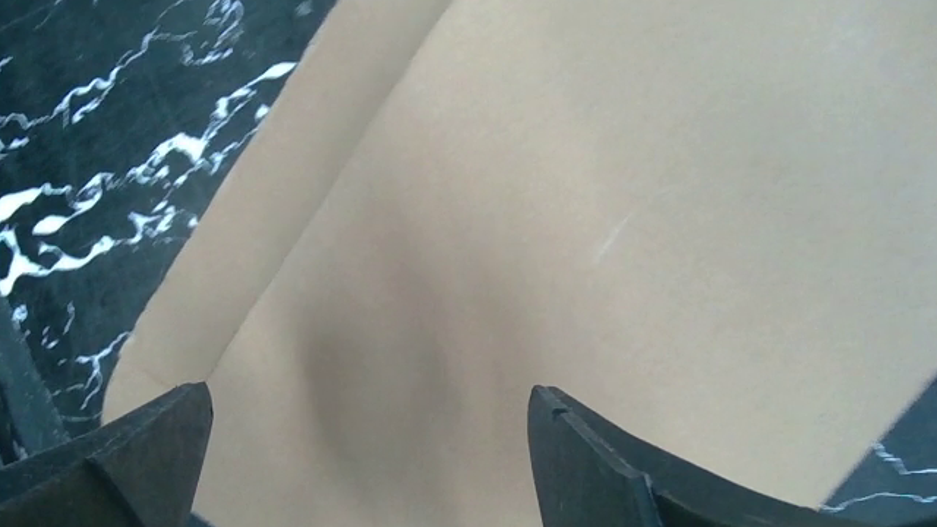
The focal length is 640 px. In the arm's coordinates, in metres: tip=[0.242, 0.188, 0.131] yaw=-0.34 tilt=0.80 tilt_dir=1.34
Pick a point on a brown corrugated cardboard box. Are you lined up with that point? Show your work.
Brown corrugated cardboard box: at (627, 185)
Where the gripper would land if it went straight down: (388, 367)
Error right in the picture ≈ 0.071 m
Error up in the picture ≈ 0.055 m
Picture right, in the arm's axes = (cos(yaw), sin(yaw)) = (cos(-0.34), sin(-0.34)) = (0.943, -0.333)
Picture up, in the arm's axes = (-sin(yaw), cos(yaw)) = (0.333, 0.943)
Move = error right * picture right + error up * picture up = 0.071 * (0.943, -0.333) + 0.055 * (0.333, 0.943) = (0.085, 0.028) m
Target = tip + move = (0.242, 0.188) + (0.085, 0.028) = (0.327, 0.216) m
Length of the move = sqrt(0.085^2 + 0.028^2) = 0.089 m
Lined up (within 0.02 m)? 0.089 >= 0.02, so no
